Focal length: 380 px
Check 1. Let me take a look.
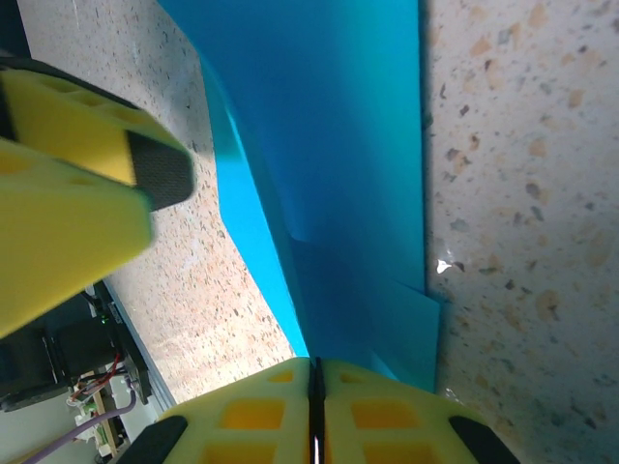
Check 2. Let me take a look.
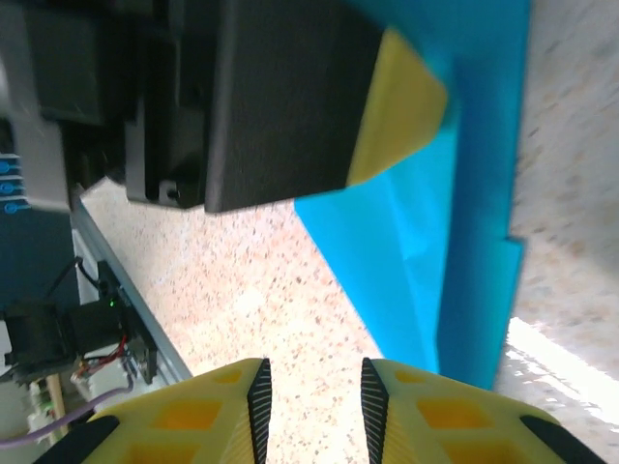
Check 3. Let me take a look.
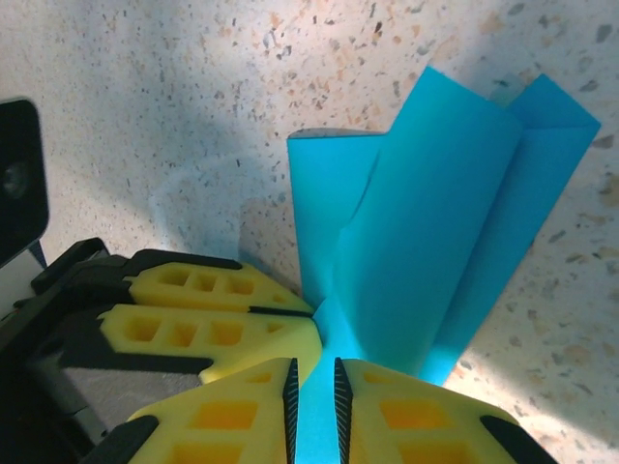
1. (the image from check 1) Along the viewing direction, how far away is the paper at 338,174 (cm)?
9.2cm
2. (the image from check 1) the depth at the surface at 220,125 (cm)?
13.7cm
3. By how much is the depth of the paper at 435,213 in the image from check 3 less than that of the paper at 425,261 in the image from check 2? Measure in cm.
5.9cm
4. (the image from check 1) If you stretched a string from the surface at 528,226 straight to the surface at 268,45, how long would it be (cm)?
7.8cm
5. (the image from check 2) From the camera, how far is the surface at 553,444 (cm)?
5.4cm
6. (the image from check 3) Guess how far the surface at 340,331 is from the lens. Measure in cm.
11.8cm
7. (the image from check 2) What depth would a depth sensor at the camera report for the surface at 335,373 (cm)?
20.1cm
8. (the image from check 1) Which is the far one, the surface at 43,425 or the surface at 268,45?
the surface at 43,425
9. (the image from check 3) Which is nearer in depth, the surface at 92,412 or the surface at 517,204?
the surface at 517,204
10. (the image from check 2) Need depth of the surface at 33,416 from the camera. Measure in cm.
254.8cm
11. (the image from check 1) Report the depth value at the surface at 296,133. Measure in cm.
10.1cm
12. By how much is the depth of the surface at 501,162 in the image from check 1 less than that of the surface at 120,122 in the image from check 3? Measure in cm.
14.8cm
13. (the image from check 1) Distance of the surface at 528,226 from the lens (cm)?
6.2cm
